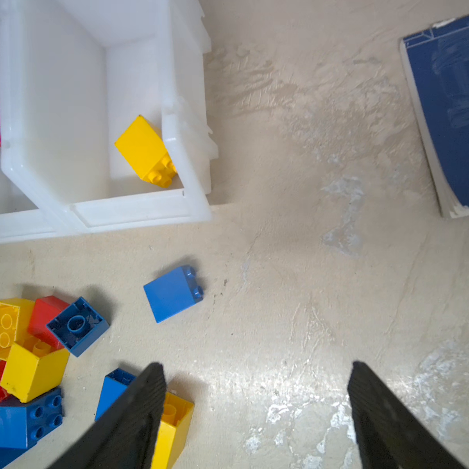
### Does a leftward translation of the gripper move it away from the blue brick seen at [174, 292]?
no

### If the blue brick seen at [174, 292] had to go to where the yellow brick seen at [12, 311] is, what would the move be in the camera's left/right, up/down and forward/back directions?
0.162 metres to the left, 0.024 metres down and 0.032 metres forward

